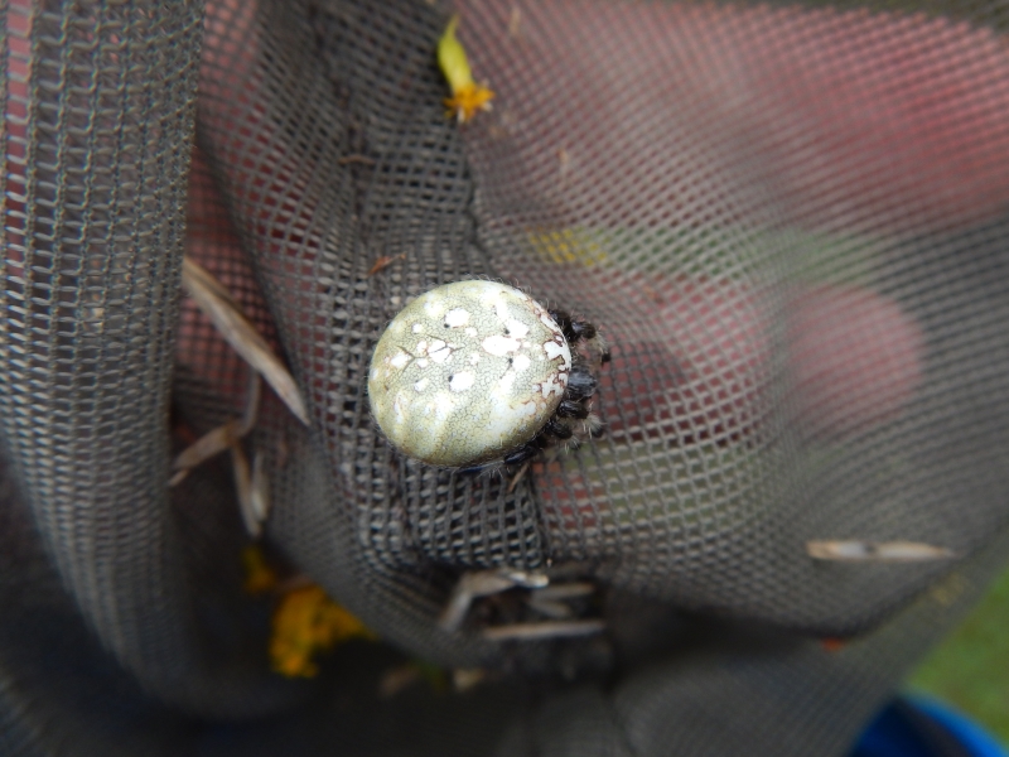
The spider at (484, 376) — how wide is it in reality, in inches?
about 0.5 in
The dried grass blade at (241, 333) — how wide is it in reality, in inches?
about 0.1 in
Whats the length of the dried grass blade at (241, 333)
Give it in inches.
about 0.7 in
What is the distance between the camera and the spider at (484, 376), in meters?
about 0.069 m
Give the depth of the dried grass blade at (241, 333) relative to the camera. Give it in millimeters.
about 84 mm
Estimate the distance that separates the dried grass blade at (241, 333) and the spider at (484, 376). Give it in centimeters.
about 2.6 cm
